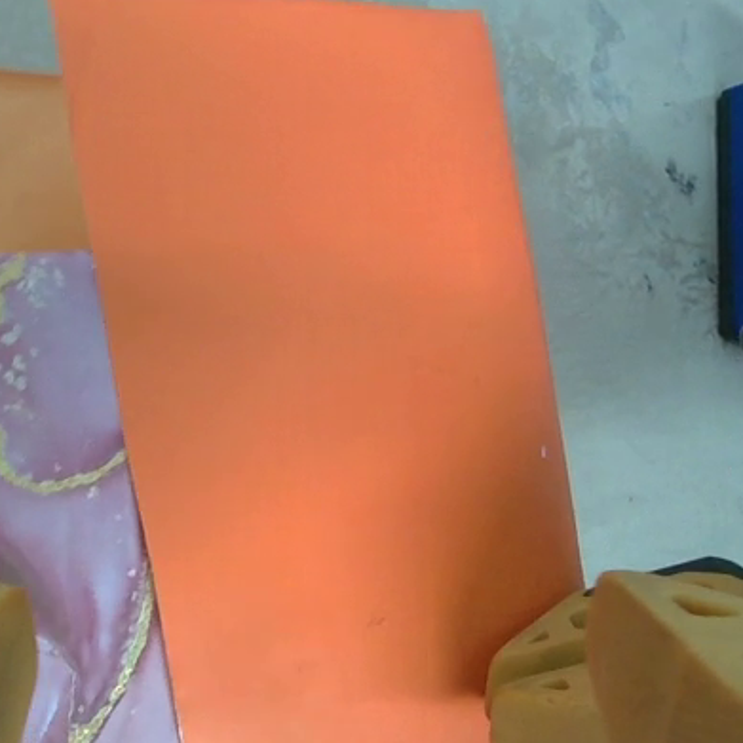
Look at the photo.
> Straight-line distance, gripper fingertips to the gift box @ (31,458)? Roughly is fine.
Around 6 cm.
